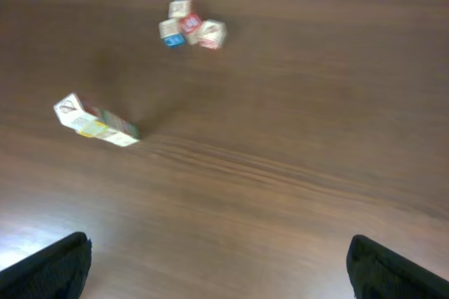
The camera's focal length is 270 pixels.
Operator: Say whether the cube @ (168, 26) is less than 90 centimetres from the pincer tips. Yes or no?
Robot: Yes
